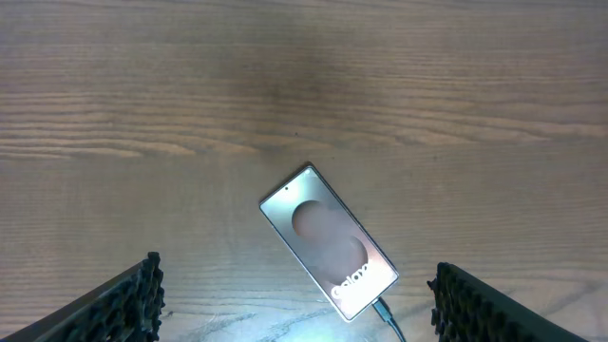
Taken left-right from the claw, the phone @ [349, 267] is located 1.9 in right.
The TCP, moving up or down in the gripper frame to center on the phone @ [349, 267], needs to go 6.9 in down.
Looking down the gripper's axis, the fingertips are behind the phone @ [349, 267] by 7.6 in.
